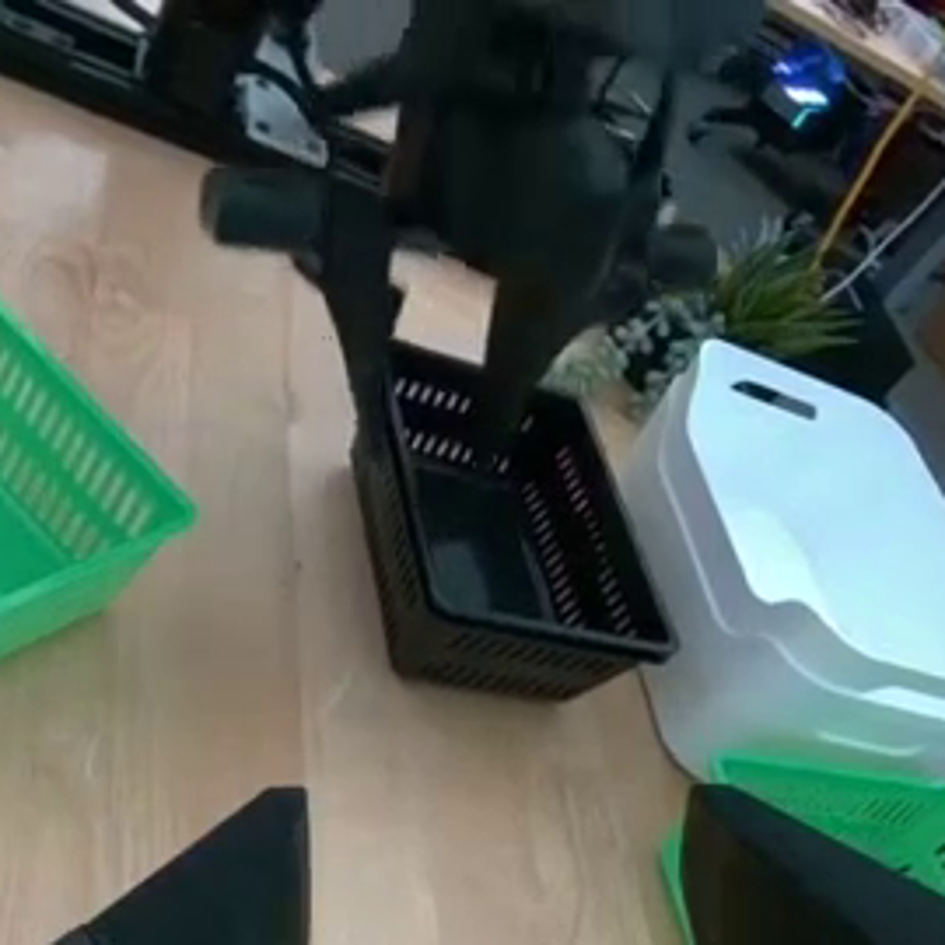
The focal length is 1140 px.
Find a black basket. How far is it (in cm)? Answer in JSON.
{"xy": [540, 575], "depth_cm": 51.2}
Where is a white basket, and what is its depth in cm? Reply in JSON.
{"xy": [859, 659], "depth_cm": 42.2}
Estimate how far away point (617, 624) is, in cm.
46.3
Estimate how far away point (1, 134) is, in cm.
54.1
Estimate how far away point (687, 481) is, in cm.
49.6
